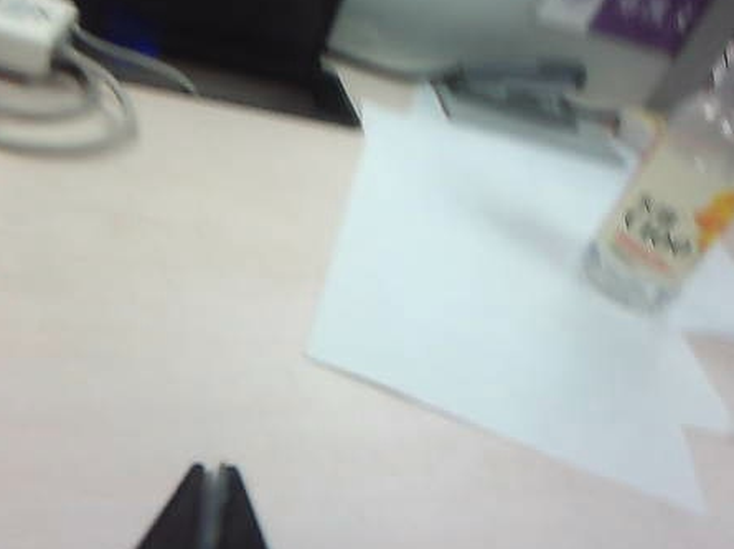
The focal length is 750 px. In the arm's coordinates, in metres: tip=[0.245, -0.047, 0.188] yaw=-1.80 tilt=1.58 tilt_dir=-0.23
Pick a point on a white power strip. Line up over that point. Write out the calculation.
White power strip: pixel (10, 25)
Going straight down, the gripper lands: below the picture
Error right in the picture ≈ -0.142 m
Error up in the picture ≈ 0.390 m
Picture right, in the arm's axes = (cos(yaw), sin(yaw)) = (cos(-1.80), sin(-1.80)) = (-0.227, -0.974)
Picture up, in the arm's axes = (-sin(yaw), cos(yaw)) = (0.974, -0.227)
Move = error right · picture right + error up · picture up = -0.142 · (-0.227, -0.974) + 0.390 · (0.974, -0.227) = (0.412, 0.050) m
New position = tip + move = (0.245, -0.047) + (0.412, 0.050) = (0.657, 0.003) m
Length of the move = √(0.412² + 0.050²) = 0.415 m
Lined up before moving (within 0.02 m)? 0.415 ≥ 0.02, so no
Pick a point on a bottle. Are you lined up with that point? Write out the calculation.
Bottle: pixel (695, 180)
Going straight down, the gripper lands: below the picture
Error right in the picture ≈ 0.279 m
Error up in the picture ≈ 0.329 m
Picture right, in the arm's axes = (cos(yaw), sin(yaw)) = (cos(-1.80), sin(-1.80)) = (-0.227, -0.974)
Picture up, in the arm's axes = (-sin(yaw), cos(yaw)) = (0.974, -0.227)
Move = error right · picture right + error up · picture up = 0.279 · (-0.227, -0.974) + 0.329 · (0.974, -0.227) = (0.257, -0.346) m
New position = tip + move = (0.245, -0.047) + (0.257, -0.346) = (0.502, -0.393) m
Length of the move = √(0.257² + (-0.346)²) = 0.431 m
Lined up (within 0.02 m)? 0.431 ≥ 0.02, so no
